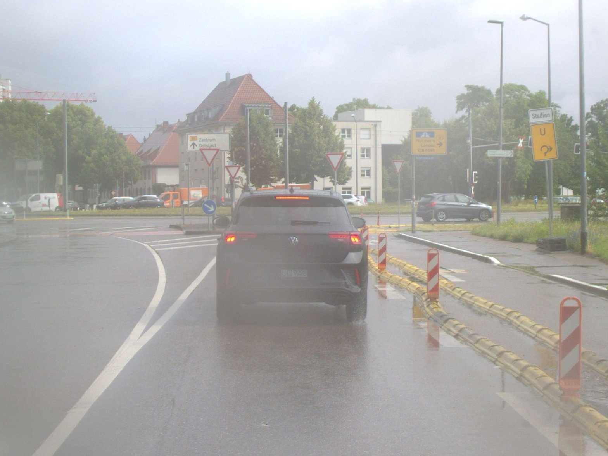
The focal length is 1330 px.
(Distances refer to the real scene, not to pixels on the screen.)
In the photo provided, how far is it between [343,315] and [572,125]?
19.3m

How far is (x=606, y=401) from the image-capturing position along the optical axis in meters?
9.42

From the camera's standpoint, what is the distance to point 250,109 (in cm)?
5609

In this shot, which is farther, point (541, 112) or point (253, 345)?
point (541, 112)

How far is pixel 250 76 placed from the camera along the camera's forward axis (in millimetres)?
55938

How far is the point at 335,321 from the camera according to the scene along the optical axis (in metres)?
14.7

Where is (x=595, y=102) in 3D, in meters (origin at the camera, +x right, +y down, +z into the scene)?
(6.75, -2.88, 30.79)

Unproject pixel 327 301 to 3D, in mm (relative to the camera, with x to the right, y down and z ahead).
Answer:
(257, 813, 14766)

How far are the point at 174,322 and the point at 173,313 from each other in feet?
6.88

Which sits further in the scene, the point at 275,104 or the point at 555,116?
the point at 275,104

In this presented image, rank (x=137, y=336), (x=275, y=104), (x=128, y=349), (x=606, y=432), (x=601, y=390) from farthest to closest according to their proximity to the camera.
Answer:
(x=275, y=104)
(x=137, y=336)
(x=128, y=349)
(x=601, y=390)
(x=606, y=432)

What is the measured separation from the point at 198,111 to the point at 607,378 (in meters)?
47.3

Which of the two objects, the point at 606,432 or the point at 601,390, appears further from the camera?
the point at 601,390

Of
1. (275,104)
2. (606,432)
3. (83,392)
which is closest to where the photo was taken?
(606,432)

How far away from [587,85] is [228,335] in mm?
20004

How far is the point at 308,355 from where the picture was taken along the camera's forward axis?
14648mm

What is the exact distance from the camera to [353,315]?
14.8 meters

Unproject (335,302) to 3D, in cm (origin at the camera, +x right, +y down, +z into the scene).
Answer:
(34, 82, 1470)

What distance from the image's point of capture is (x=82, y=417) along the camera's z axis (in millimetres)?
9168

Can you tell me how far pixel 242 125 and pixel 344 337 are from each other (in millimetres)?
42057

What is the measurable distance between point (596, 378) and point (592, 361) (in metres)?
0.17

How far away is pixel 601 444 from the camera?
28.8 ft

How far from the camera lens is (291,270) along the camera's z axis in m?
14.7
